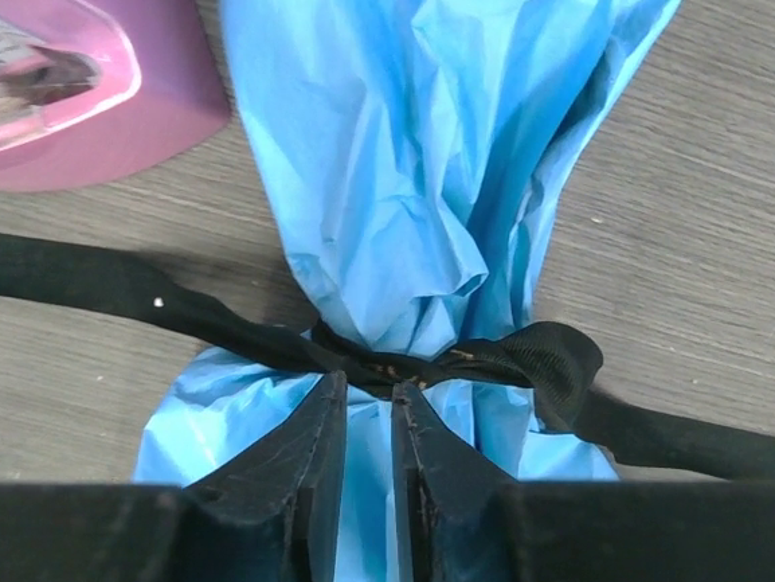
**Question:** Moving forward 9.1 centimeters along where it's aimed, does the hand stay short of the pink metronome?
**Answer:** No

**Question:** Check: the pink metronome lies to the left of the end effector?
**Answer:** Yes

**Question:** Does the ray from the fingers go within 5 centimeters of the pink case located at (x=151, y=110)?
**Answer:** No

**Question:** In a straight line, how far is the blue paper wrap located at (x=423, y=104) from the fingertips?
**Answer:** Approximately 7.2 centimeters

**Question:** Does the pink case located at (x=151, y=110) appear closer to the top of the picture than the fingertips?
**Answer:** Yes

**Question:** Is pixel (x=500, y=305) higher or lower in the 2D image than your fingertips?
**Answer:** Higher

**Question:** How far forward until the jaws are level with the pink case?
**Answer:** Approximately 7.2 centimeters

